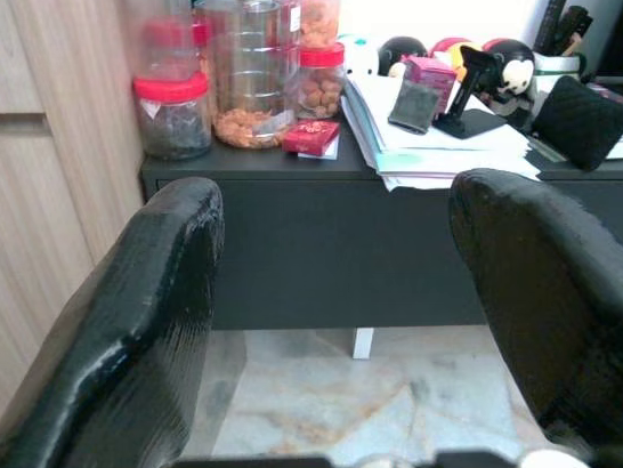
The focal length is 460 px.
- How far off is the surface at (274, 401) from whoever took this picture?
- ~95.0 centimeters
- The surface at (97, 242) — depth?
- ~49.6 centimeters
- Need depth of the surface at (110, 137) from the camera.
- ~51.5 centimeters
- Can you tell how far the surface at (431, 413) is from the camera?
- ~94.5 centimeters
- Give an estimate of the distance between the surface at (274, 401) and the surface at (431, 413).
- ~31.9 centimeters
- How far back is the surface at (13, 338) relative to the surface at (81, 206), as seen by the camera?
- ~11.1 centimeters
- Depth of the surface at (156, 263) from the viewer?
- ~6.1 centimeters
